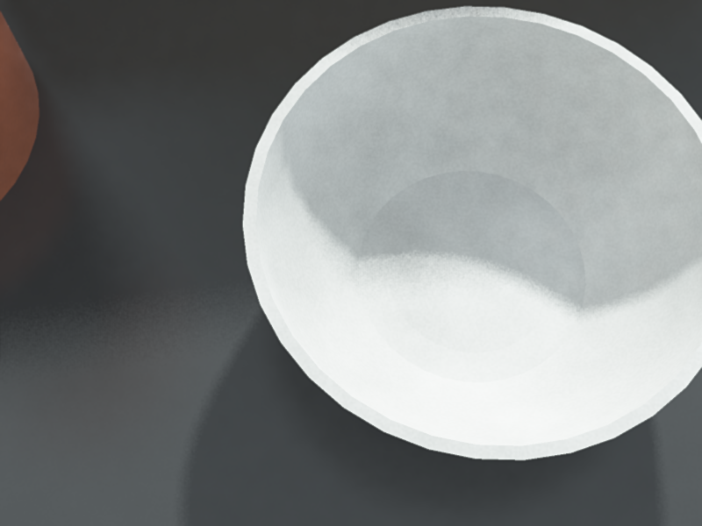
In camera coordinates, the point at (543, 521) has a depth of 0.244 m.
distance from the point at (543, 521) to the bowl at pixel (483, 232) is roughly 0.078 m
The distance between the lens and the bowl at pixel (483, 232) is 0.270 m.
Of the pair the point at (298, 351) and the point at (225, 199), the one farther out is the point at (225, 199).
